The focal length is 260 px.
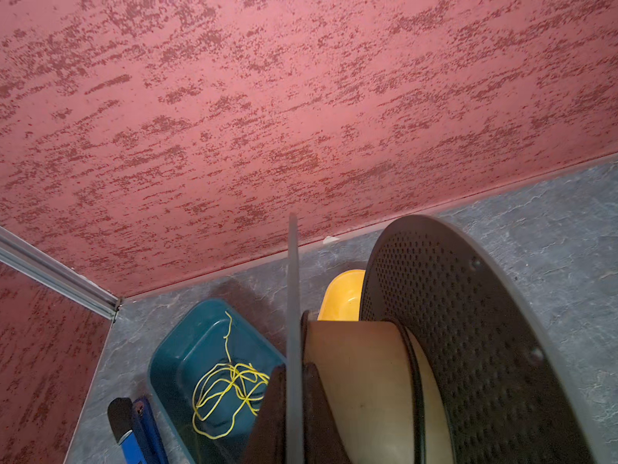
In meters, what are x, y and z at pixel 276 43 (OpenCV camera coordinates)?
(-0.040, -0.210, 0.308)

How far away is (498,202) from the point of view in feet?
1.701

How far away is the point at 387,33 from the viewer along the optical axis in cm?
32.3

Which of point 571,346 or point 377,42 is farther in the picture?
point 571,346

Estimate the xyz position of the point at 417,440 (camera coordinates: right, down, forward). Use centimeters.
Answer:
(4.1, 7.5, 10.3)

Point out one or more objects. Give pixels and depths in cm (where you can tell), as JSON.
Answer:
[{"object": "black cable", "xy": [418, 385]}, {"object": "tan core", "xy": [359, 385], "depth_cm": 11.1}]

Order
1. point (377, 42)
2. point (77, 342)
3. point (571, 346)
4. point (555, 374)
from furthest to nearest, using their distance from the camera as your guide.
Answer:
point (77, 342), point (571, 346), point (377, 42), point (555, 374)

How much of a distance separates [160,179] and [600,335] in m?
0.658

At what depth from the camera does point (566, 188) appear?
50.2cm

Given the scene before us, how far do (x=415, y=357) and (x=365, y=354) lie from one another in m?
0.021

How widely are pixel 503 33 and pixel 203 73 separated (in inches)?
15.16

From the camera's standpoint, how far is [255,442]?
0.062m

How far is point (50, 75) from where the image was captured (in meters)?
0.291

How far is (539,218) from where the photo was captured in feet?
1.577

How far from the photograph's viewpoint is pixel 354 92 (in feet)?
1.203

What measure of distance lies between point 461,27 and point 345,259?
365 millimetres

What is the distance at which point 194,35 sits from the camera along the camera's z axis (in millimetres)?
288

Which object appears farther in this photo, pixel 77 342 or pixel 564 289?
pixel 77 342
